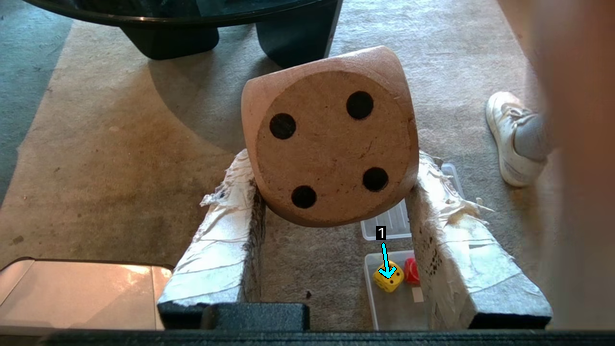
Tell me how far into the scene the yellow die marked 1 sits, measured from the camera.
67.4 cm

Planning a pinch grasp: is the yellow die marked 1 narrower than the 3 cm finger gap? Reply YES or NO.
NO

